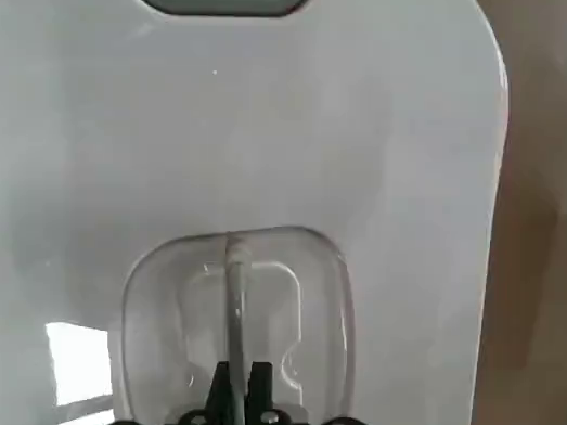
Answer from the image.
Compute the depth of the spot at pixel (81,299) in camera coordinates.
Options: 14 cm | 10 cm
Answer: 14 cm
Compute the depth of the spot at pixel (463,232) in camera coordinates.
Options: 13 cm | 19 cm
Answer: 19 cm
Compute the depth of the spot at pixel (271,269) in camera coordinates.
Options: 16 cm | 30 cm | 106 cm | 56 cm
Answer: 16 cm
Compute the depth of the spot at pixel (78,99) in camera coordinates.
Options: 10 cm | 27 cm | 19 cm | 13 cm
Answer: 13 cm
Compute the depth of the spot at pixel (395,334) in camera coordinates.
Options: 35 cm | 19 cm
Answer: 19 cm
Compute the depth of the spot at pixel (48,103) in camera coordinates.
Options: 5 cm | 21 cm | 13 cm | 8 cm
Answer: 13 cm
